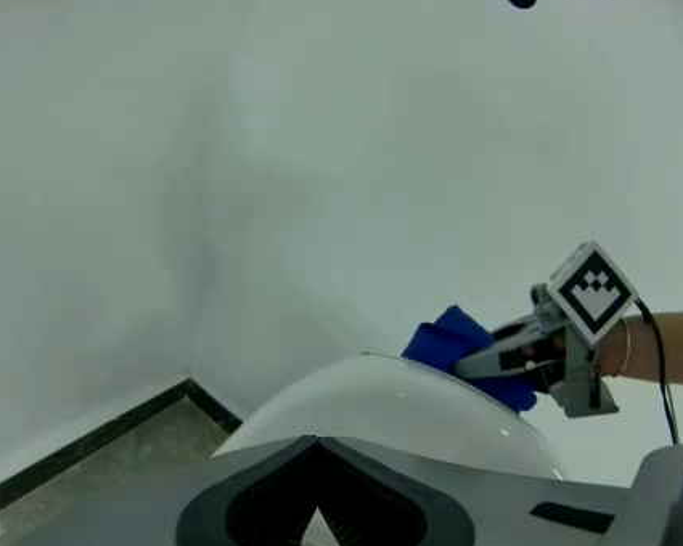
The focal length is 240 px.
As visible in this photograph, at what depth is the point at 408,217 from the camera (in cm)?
45.3

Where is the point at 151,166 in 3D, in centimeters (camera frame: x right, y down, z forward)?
(-31.5, -19.9, 33.8)

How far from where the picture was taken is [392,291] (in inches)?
18.45

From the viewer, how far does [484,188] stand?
41.3 cm

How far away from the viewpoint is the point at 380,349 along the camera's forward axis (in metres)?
0.482

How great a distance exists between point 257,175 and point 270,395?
54.8cm

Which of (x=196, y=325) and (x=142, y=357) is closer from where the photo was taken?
(x=142, y=357)

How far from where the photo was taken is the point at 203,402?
24.49 inches

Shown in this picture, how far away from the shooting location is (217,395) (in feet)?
1.986

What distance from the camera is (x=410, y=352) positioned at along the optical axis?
0.268 m

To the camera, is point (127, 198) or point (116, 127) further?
point (127, 198)

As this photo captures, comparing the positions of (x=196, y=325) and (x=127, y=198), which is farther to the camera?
(x=196, y=325)

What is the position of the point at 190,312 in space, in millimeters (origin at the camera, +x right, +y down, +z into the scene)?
(-409, 96, 575)

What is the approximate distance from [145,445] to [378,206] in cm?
82.9

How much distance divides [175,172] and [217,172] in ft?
0.357

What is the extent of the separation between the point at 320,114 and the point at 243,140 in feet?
0.603

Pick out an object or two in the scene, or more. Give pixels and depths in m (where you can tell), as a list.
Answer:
- cloth [449, 342]: 0.249 m
- toilet [404, 408]

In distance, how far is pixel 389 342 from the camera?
475 mm
